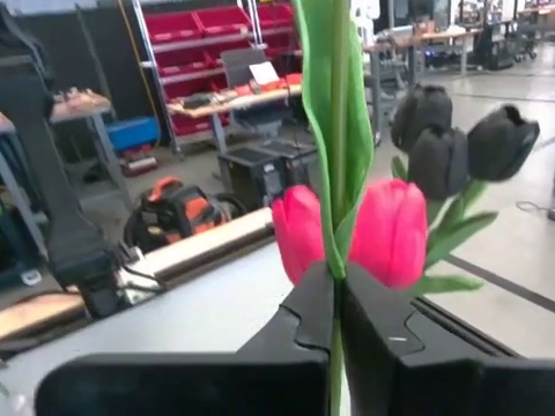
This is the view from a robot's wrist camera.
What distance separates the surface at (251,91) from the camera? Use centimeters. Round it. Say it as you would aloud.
three hundred twenty-seven centimetres
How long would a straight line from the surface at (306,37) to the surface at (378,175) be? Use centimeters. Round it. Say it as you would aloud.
three hundred twenty-two centimetres
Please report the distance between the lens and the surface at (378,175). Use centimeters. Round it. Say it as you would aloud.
three hundred eighteen centimetres
